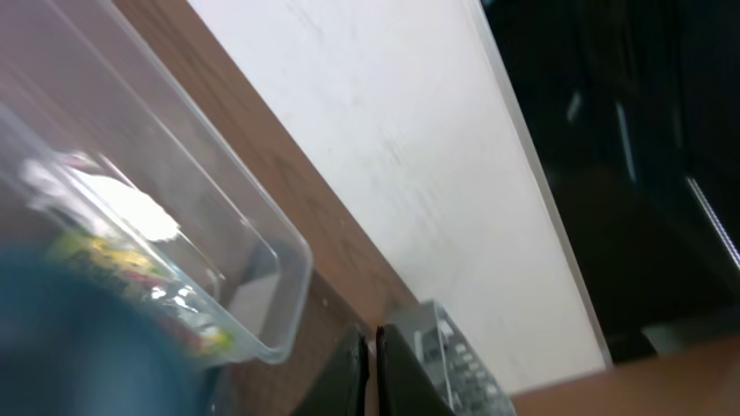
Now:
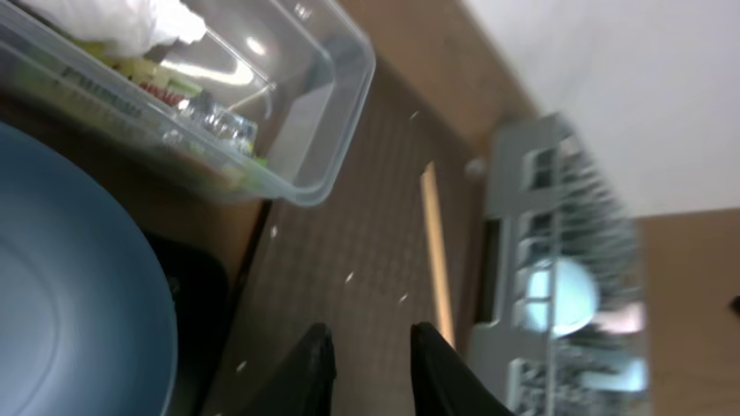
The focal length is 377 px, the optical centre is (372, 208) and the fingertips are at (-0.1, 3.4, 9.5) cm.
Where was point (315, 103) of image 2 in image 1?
[263, 288]
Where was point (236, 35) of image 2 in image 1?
[200, 237]
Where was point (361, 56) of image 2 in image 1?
[302, 254]
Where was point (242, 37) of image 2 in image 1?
[204, 239]
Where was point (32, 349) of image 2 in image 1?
out of view
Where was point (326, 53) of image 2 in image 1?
[274, 252]
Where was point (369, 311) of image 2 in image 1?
out of view
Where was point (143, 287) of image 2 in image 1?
out of view
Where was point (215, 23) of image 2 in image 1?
[186, 228]
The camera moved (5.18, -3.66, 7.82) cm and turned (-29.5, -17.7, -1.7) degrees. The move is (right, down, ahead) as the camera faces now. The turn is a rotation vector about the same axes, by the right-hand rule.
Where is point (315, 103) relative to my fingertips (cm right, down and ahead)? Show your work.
In image 1: (263, 288)
Lens distortion: small
Corrected for the turn = (263, 288) rotated by (29.5, 17.7, 1.7) degrees = (384, 87)
Disparity in x = 384 - 315 = 69 px
Pixels from centre = 384 - 372 = 12 px
Depth = (focal length * move right - pixels from centre * move ahead) / disparity = (377 * 5.18 - 12 * 7.82) / 69 = (1952.86 - 93.84) / 69 = 1859.02 / 69 = 26.9 cm
Right of the camera = (x - centre x) * depth / focal length = (315 - 372) * 26.9 / 377 = -4.1 cm
Down from the camera = (y - centre y) * depth / focal length = (103 - 208) * 26.9 / 377 = -7.5 cm
From the fingertips = (right, down, depth) - fingertips = (-4.1, -7.5, 26.9) - (-0.1, 3.4, 9.5) = (-4.0, -10.9, 17.4) cm
Would closing now pinch that exact spot? no
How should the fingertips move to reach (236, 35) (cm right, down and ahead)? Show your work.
In image 1: (200, 237)
Lens distortion: small
Corrected for the turn = (200, 237) rotated by (29.5, 17.7, 1.7) degrees = (321, 33)
Disparity in x = 321 - 236 = 85 px
Pixels from centre = 321 - 372 = -51 px
Depth = (focal length * move right - pixels from centre * move ahead) / disparity = (377 * 5.18 - (-51) * 7.82) / 85 = (1952.86 - (-398.82)) / 85 = 2351.68 / 85 = 27.7 cm
Right of the camera ~ -10.1 cm
Down from the camera ~ -12.8 cm
From the fingertips = (right, down, depth) - fingertips = (-10.1, -12.8, 27.7) - (-0.1, 3.4, 9.5) = (-10.0, -16.2, 18.2) cm
Would closing now pinch that exact spot? no
